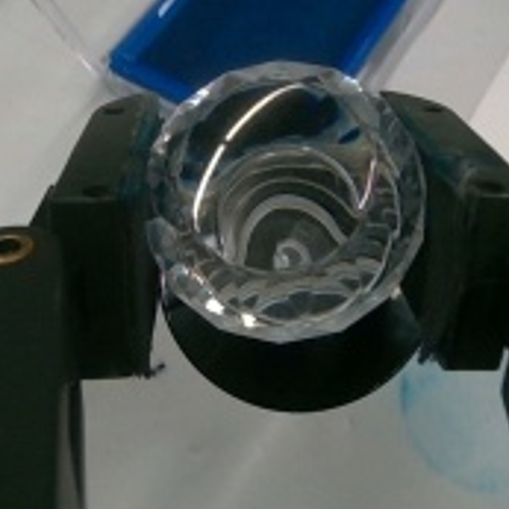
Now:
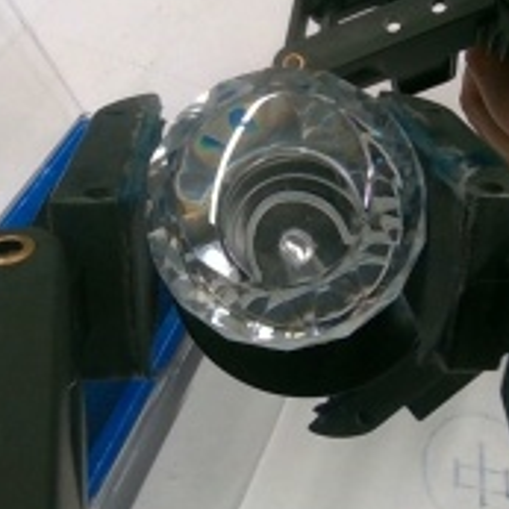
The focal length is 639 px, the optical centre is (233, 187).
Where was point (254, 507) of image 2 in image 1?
hidden
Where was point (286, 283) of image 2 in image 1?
moved
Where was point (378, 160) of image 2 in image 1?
moved
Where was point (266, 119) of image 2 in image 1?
moved
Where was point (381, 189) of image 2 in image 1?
moved
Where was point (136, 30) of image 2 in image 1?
out of view
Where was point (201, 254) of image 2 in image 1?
moved
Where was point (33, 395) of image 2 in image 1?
on the gripper
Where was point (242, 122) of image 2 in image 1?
moved
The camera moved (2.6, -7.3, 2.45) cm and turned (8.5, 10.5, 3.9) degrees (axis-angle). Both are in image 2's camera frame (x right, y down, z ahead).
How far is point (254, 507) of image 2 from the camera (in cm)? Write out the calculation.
Same point in image 1: hidden, so can't triangulate
Depth by eye ≈ 19.9 cm
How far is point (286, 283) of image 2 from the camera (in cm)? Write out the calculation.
Same point in image 1: it moved, so can't triangulate
Depth by eye ≈ 9.0 cm
